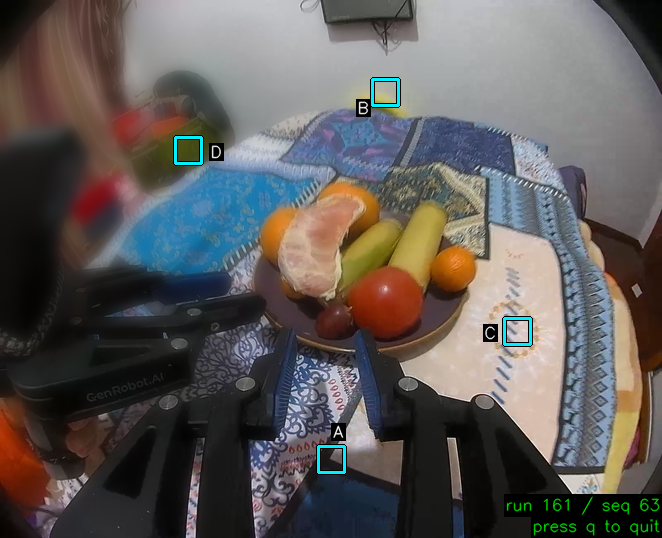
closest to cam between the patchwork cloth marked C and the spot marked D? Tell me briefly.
I'd say the patchwork cloth marked C.

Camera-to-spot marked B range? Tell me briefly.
Looks like 97.5 centimetres.

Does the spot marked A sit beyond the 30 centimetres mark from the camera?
no

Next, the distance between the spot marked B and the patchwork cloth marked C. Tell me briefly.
About 122.7 centimetres apart.

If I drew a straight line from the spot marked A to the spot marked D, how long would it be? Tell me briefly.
Just about 157.2 centimetres.

